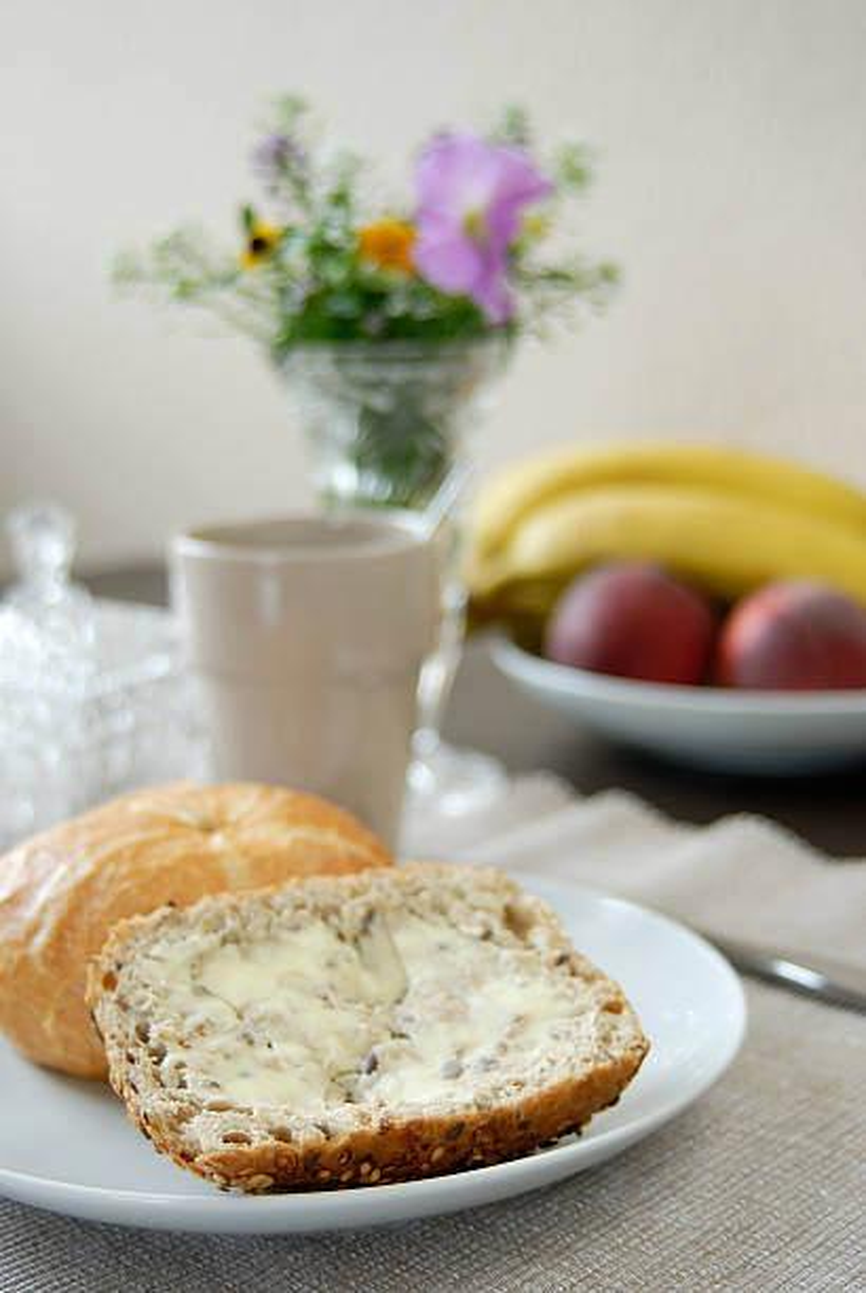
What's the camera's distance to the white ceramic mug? 0.610m
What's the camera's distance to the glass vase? 0.720m
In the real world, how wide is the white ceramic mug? 0.069m
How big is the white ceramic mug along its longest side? 0.097m
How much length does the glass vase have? 0.156m
